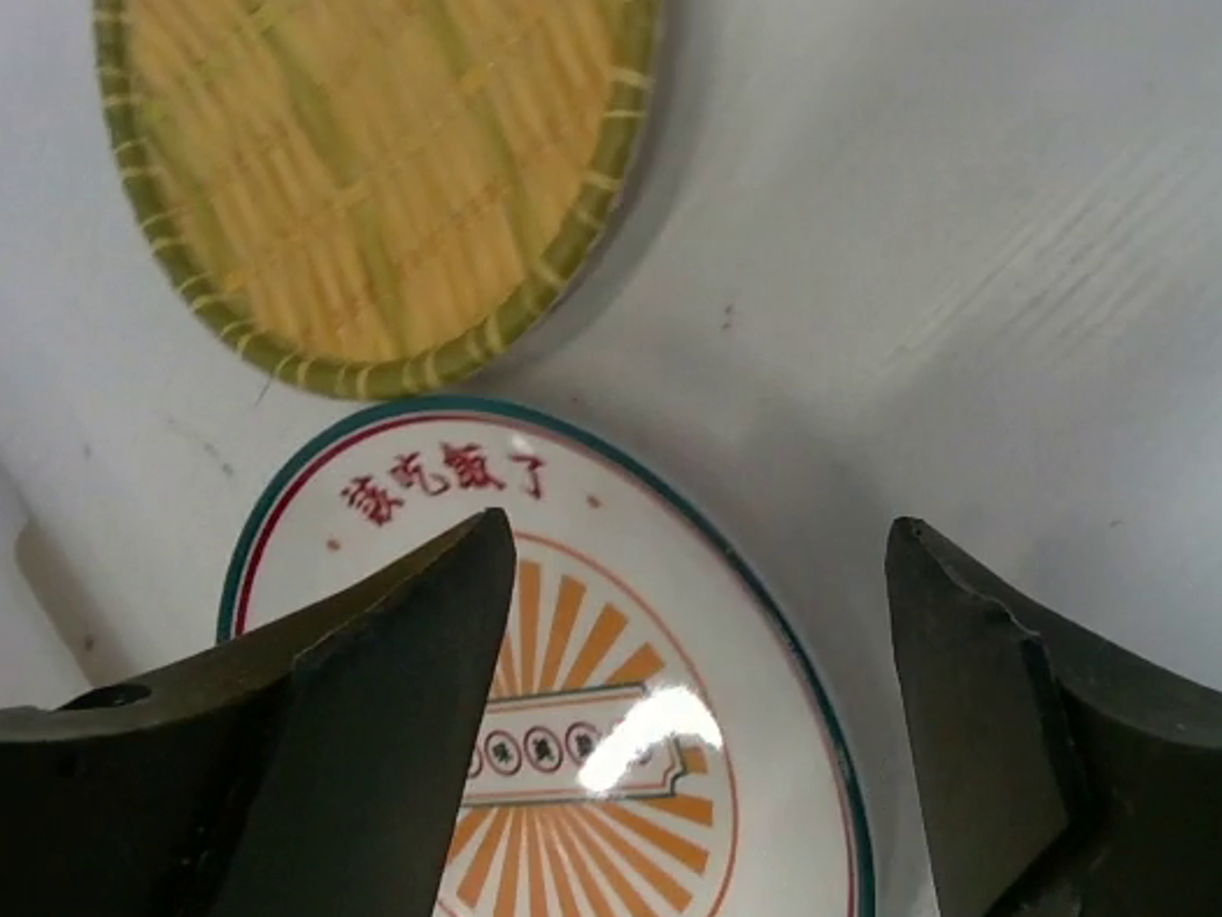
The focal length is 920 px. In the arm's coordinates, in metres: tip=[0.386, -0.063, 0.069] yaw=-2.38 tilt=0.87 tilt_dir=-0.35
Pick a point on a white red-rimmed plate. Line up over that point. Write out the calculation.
White red-rimmed plate: pixel (659, 822)
Where the gripper would land: (820, 489)
Error right in the image ≈ -0.038 m
Error up in the image ≈ -0.085 m
Image right, in the arm's axes = (cos(yaw), sin(yaw)) = (cos(-2.38), sin(-2.38)) = (-0.724, -0.690)
Image up, in the arm's axes = (-sin(yaw), cos(yaw)) = (0.690, -0.724)
Move = error right × image right + error up × image up = -0.038 × (-0.724, -0.690) + (-0.085) × (0.690, -0.724) = (-0.031, 0.088) m
Goal = tip + move = (0.386, -0.063) + (-0.031, 0.088) = (0.355, 0.025) m
Distance to move = √((-0.031)² + 0.088²) = 0.093 m
Already lined up (within 0.02 m)? 0.093 ≥ 0.02, so no
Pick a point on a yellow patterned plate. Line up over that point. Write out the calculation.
Yellow patterned plate: pixel (375, 82)
Where the gripper would land: (820, 489)
Error right in the image ≈ -0.113 m
Error up in the image ≈ 0.093 m
Image right, in the arm's axes = (cos(yaw), sin(yaw)) = (cos(-2.38), sin(-2.38)) = (-0.724, -0.690)
Image up, in the arm's axes = (-sin(yaw), cos(yaw)) = (0.690, -0.724)
Move = error right × image right + error up × image up = -0.113 × (-0.724, -0.690) + 0.093 × (0.690, -0.724) = (0.146, 0.011) m
Goal = tip + move = (0.386, -0.063) + (0.146, 0.011) = (0.532, -0.052) m
Distance to move = √(0.146² + 0.011²) = 0.146 m
Already lined up (within 0.02 m)? 0.146 ≥ 0.02, so no
